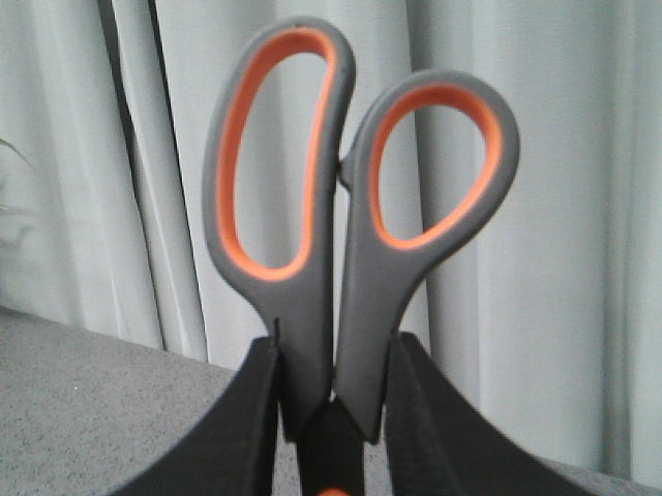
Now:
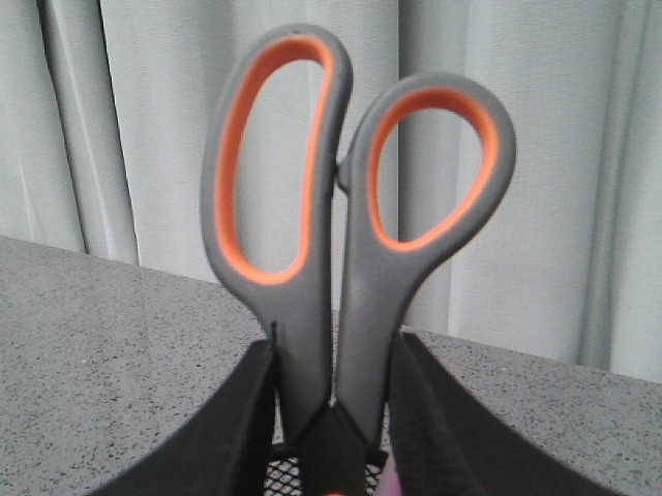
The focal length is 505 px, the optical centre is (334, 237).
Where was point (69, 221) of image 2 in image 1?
[151, 323]
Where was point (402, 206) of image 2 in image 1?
[433, 319]
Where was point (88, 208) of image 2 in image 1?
[166, 312]
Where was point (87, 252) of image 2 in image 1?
[165, 350]
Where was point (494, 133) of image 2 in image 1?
moved
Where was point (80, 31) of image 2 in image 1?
[162, 176]
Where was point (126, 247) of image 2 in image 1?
[197, 344]
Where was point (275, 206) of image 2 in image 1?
hidden
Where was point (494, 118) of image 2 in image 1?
moved
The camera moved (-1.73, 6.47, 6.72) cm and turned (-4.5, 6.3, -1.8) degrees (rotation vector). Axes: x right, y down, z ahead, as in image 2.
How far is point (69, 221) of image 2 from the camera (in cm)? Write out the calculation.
In image 1: (151, 323)
Lens distortion: small
Corrected for the turn = (151, 323) rotated by (4.5, -6.3, 1.8) degrees = (85, 279)
Disparity in y = 279 - 221 = 58 px
Pixels from centre = 279 - 237 = 42 px
Depth = (focal length * move down - pixels from centre * move ahead) / disparity = (505 * 6.47 - 42 * 6.72) / 58 = (3267.35 - 282.24) / 58 = 2985.11 / 58 = 51.5 cm
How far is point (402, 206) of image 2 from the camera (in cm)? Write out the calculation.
In image 1: (433, 319)
Lens distortion: small
Corrected for the turn = (433, 319) rotated by (4.5, -6.3, 1.8) degrees = (374, 280)
Disparity in y = 280 - 206 = 74 px
Pixels from centre = 280 - 237 = 43 px
Depth = (focal length * move down - pixels from centre * move ahead) / disparity = (505 * 6.47 - 43 * 6.72) / 74 = (3267.35 - 288.96) / 74 = 2978.39 / 74 = 40.2 cm
